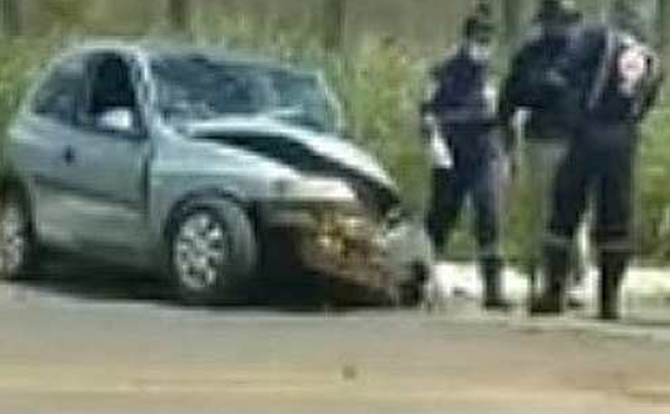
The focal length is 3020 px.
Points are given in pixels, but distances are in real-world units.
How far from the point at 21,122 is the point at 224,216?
2681 mm

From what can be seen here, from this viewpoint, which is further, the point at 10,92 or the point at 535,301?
the point at 10,92

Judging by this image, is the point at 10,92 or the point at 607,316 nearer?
the point at 607,316

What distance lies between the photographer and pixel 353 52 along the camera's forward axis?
27500mm

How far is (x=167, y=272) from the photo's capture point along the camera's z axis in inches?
741

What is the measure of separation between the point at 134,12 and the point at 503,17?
13.4 feet

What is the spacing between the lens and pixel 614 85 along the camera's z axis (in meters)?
17.6

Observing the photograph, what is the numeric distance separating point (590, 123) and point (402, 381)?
370cm

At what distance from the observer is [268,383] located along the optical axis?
46.4 feet

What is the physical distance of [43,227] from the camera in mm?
20000

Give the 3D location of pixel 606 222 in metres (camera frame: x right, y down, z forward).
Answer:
(1.61, 0.09, 17.87)

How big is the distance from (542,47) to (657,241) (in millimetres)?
4856

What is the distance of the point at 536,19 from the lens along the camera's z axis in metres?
18.4

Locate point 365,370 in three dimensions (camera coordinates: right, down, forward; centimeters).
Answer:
(15, 81, 1488)

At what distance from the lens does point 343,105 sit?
80.2ft

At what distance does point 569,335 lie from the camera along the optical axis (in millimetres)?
16849

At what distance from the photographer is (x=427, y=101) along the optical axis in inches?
773

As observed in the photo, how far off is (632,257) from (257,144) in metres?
3.37

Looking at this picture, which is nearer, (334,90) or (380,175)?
(380,175)

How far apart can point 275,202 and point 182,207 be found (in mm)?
698

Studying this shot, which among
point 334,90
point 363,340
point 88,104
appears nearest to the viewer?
point 363,340

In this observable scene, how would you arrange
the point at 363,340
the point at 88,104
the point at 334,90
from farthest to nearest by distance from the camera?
the point at 334,90 → the point at 88,104 → the point at 363,340

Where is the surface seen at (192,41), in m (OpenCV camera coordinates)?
(-1.26, -1.45, 26.54)
